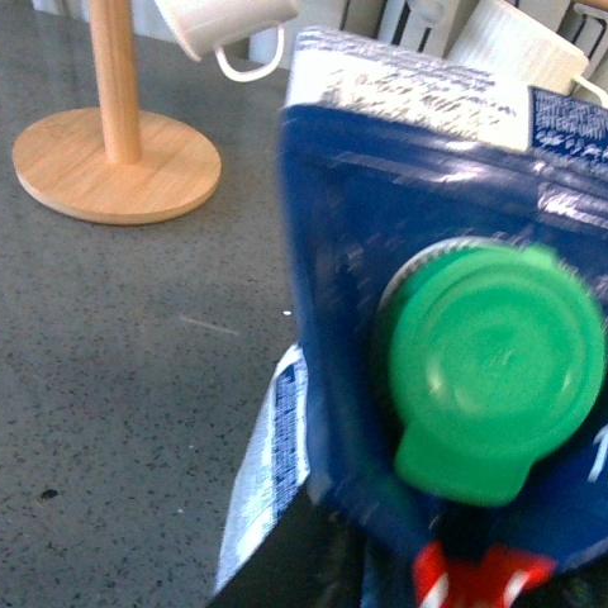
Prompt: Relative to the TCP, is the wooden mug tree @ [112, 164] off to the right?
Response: No.

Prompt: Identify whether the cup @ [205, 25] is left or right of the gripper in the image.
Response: Left.

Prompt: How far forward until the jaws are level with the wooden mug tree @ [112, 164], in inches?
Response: About 9.9 in.

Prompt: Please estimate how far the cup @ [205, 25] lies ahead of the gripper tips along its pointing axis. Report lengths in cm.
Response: About 22.2 cm.

